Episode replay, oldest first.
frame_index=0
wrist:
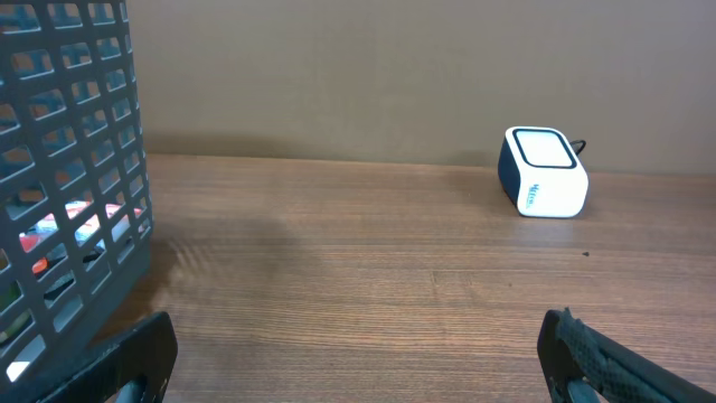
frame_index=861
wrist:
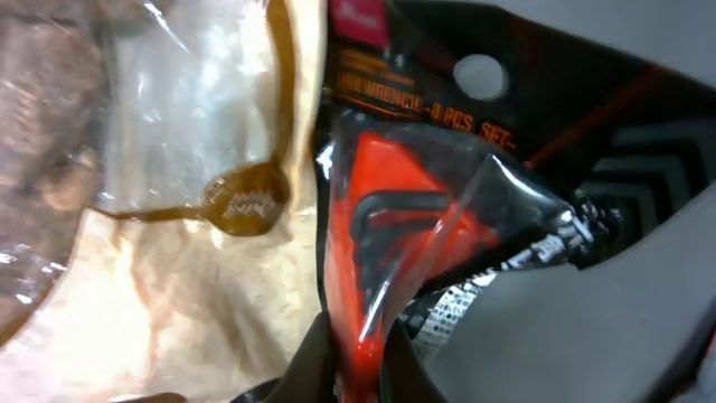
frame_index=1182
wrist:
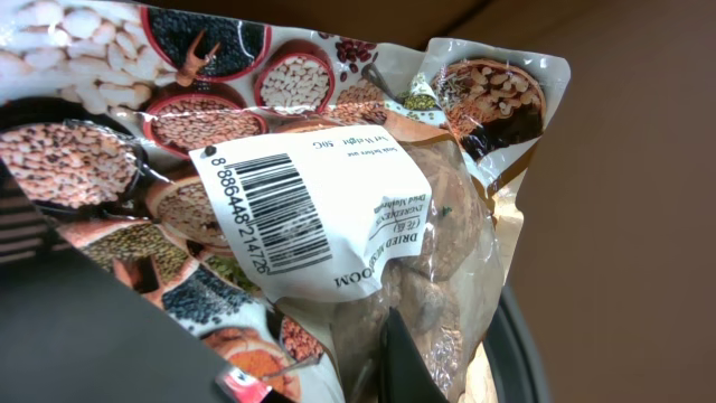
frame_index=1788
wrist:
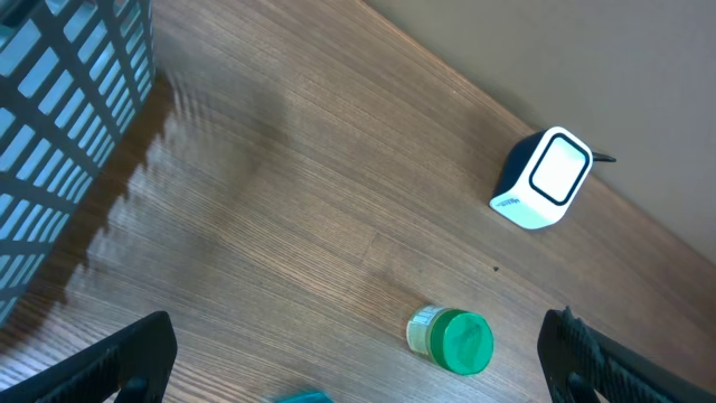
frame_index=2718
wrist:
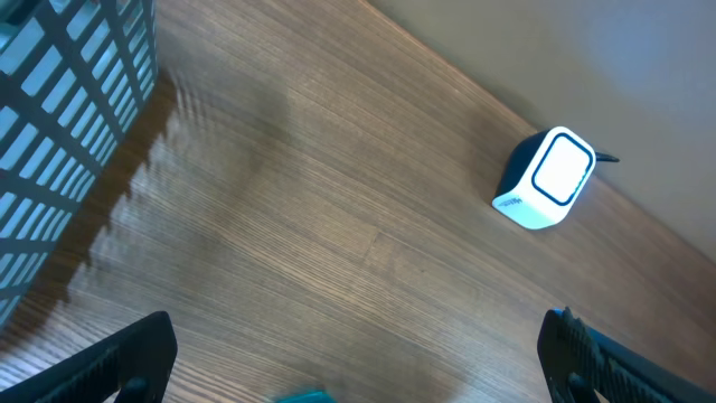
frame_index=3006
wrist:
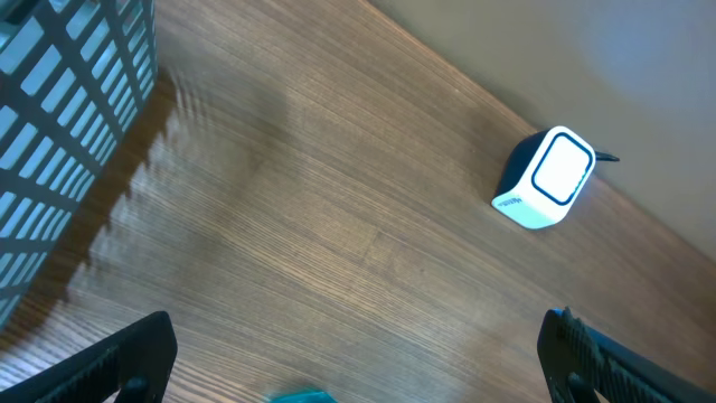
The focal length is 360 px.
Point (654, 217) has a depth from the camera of 65.1 cm.
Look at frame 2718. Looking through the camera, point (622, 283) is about 59.3 cm away.
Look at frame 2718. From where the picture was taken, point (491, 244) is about 51.4 cm away.
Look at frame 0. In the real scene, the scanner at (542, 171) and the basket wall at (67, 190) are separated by 48.7 cm, point to point.
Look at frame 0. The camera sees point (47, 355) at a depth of 23.6 cm.
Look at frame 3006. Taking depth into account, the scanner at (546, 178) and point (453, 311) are 21.4 cm apart.
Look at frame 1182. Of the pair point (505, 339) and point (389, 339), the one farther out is point (505, 339).
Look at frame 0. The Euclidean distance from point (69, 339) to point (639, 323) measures 47.1 cm.
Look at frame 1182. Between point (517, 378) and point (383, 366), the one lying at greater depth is point (517, 378).
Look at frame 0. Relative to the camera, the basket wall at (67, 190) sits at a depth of 24.4 cm.
